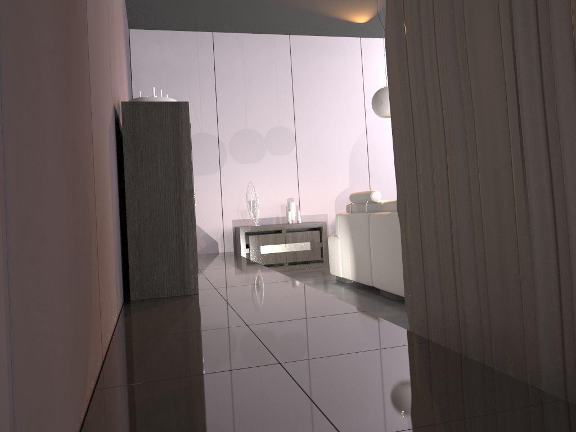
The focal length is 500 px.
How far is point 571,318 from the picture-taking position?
1.25 meters

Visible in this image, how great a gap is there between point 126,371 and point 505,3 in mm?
1500

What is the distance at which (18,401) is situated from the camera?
24.6 inches

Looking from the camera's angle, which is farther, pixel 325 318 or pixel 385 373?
pixel 325 318

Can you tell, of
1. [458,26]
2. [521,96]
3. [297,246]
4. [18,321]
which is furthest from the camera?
[297,246]

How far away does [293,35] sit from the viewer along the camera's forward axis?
651 cm

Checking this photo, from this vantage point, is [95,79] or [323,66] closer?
[95,79]

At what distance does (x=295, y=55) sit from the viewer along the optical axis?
6.51 m

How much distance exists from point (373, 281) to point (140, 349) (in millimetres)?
2629

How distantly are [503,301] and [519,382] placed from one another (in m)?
0.33

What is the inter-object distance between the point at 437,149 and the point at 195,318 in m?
1.20

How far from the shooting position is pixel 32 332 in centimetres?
72

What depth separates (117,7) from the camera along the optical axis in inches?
143

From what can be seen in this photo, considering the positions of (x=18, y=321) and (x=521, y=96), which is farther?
(x=521, y=96)

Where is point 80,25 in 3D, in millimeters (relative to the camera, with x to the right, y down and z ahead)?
(-592, -474, 1419)

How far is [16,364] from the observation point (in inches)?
24.6

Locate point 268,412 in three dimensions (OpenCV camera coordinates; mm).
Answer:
(-44, 485, 1095)

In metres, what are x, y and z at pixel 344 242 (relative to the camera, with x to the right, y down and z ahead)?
(0.52, 0.47, 4.58)

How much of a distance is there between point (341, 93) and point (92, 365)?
18.8 feet

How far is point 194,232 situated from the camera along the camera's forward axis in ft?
9.08

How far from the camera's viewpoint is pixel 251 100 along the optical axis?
20.8ft

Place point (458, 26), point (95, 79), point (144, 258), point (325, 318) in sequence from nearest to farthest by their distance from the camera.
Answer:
point (458, 26), point (95, 79), point (325, 318), point (144, 258)

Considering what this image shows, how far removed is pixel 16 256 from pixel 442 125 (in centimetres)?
144
